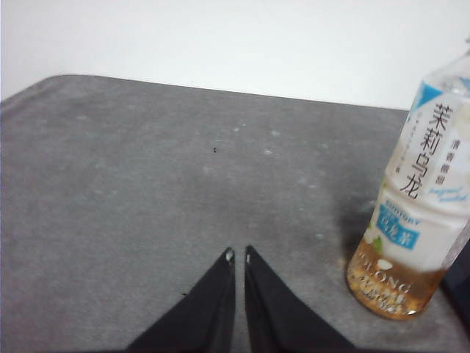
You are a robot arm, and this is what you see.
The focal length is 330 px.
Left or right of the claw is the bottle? I'd say right.
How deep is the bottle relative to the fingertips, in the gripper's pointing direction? 89 millimetres along the approach axis.
